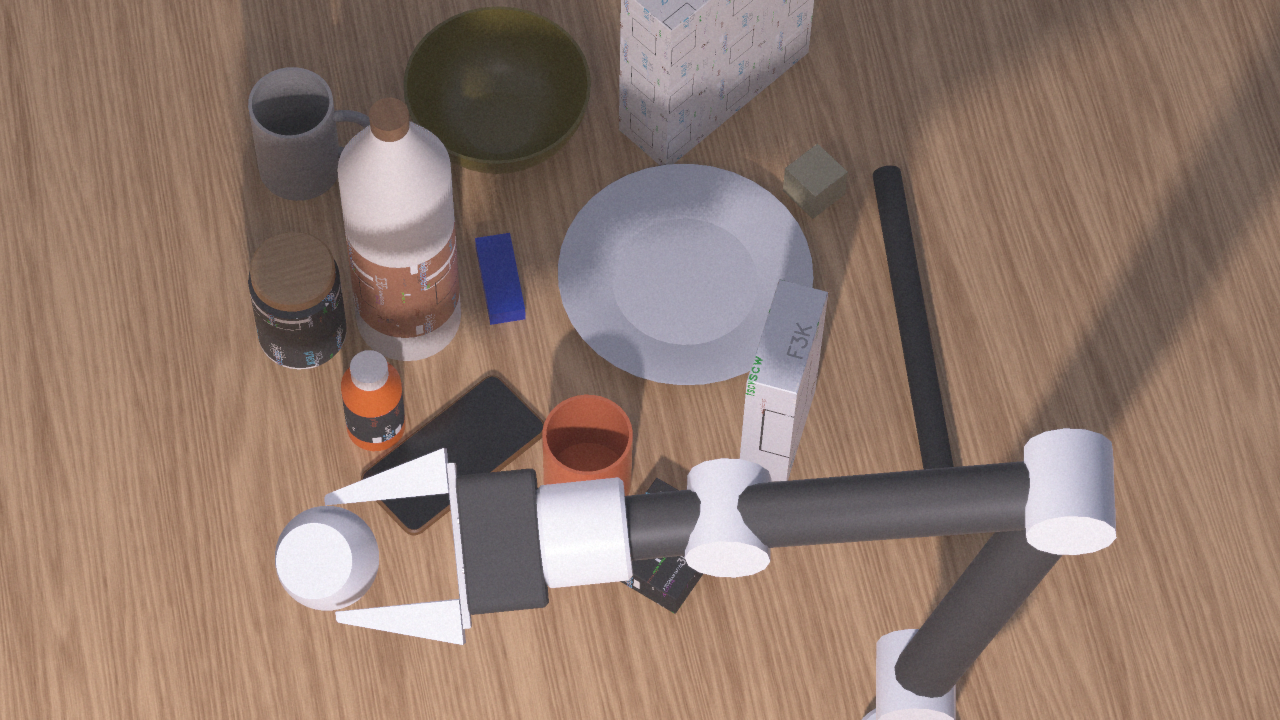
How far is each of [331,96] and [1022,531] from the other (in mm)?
837

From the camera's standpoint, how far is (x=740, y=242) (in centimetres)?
276.1

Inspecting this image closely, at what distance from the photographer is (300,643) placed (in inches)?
101.70

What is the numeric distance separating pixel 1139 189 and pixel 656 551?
75.9 centimetres

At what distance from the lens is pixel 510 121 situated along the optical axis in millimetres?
2816

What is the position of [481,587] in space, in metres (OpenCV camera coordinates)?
(-0.108, 0.155, 2.216)

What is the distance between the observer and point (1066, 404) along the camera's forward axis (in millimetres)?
2696

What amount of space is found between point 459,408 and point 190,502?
0.763 feet

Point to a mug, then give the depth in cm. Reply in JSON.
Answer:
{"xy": [297, 132], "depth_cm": 280.7}

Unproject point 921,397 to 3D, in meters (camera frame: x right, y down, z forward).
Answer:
(0.232, 0.031, 2.670)

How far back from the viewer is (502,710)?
255.8cm

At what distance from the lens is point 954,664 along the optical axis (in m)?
2.311

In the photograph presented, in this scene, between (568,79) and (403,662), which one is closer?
(403,662)

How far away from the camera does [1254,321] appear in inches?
107.72

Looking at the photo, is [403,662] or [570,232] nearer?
[403,662]

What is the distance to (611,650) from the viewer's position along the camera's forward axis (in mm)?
2584

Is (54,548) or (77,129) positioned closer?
(54,548)

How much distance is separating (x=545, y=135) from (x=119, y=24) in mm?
395

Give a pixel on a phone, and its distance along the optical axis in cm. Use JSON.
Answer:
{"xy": [470, 441], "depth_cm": 266.2}
